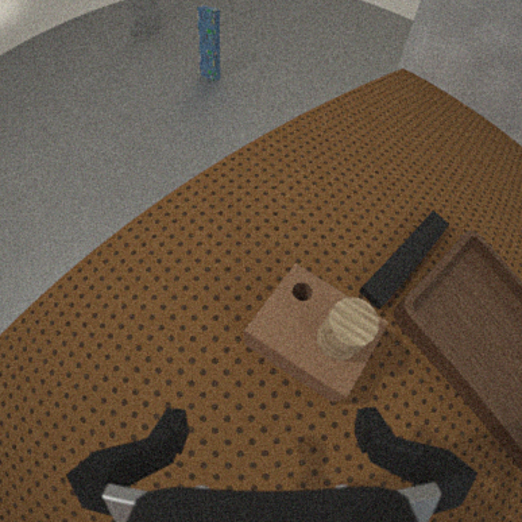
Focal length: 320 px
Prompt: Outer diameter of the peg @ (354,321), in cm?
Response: 2.9 cm

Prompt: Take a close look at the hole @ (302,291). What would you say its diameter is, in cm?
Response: 1.4 cm

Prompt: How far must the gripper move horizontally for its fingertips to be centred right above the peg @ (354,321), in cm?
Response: 7.4 cm

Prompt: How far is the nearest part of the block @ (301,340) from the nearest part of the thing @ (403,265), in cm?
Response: 2.4 cm

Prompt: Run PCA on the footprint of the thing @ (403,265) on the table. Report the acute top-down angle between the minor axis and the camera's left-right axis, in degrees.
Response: 43°

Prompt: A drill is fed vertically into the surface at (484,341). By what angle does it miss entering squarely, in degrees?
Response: 0°

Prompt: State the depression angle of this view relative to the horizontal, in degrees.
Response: 59°

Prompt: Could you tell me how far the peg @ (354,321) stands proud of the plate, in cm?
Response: 3.4 cm

